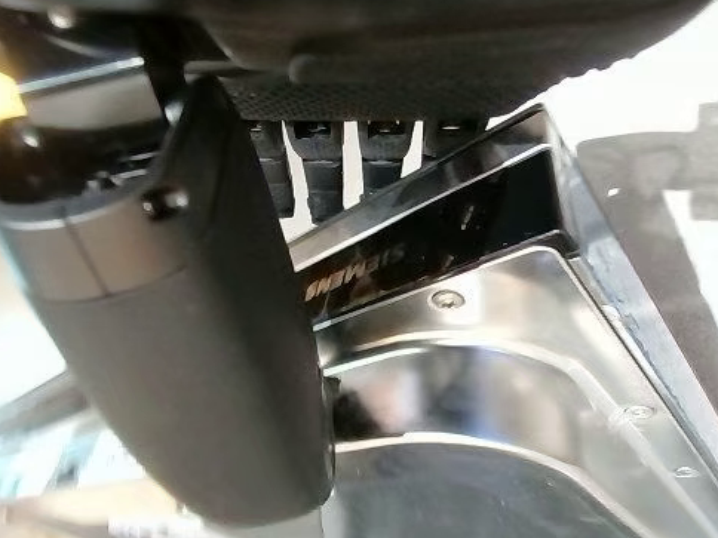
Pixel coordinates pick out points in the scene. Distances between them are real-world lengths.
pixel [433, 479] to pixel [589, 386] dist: 0.043 metres
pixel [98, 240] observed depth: 0.047 metres
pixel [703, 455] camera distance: 0.117 metres
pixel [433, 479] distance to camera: 0.109 metres
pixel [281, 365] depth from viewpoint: 0.065 metres
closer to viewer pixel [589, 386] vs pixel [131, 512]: pixel [589, 386]
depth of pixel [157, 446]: 0.067 metres
